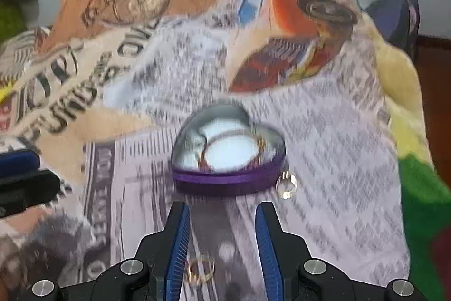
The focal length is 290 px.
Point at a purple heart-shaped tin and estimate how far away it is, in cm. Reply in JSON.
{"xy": [227, 179], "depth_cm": 23.4}
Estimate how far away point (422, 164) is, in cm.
24.7
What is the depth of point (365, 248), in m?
0.19
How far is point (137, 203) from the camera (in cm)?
24.9
